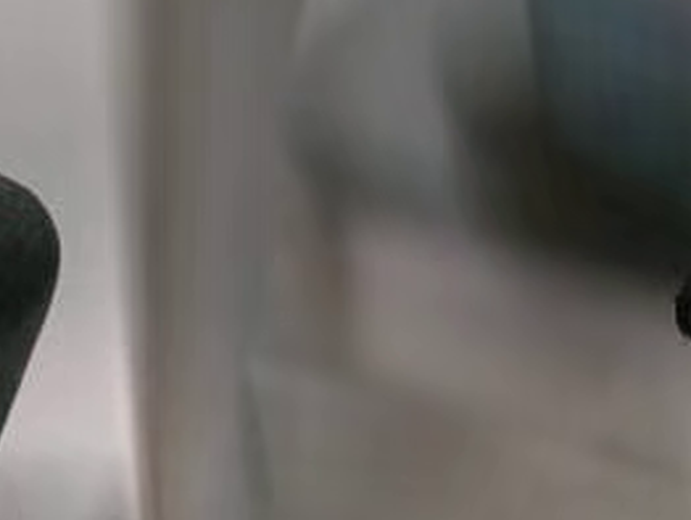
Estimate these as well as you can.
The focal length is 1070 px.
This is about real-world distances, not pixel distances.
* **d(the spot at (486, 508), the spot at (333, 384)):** 15.5 cm
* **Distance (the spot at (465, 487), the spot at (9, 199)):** 80.4 cm
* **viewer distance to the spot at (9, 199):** 9.5 cm
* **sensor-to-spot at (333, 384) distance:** 85.7 cm
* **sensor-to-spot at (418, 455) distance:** 87.2 cm
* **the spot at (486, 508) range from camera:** 86.1 cm
